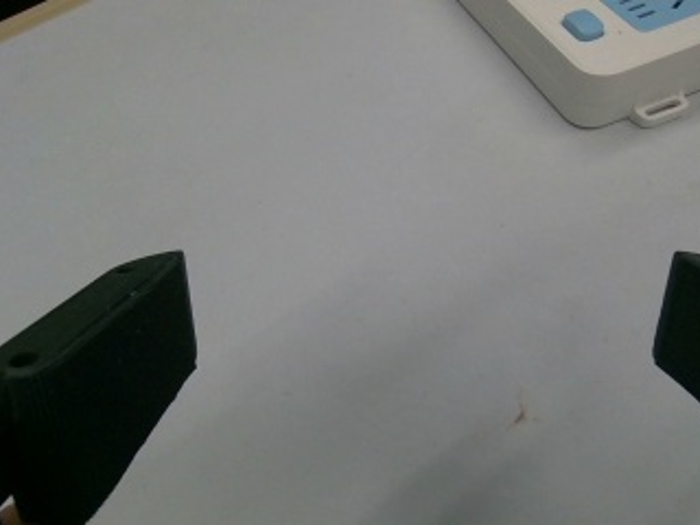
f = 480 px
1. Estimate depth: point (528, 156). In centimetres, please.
19.9
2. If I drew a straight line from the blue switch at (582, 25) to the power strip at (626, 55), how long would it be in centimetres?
2.4
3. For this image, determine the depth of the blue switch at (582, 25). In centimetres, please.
19.0
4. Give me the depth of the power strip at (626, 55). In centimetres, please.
17.8
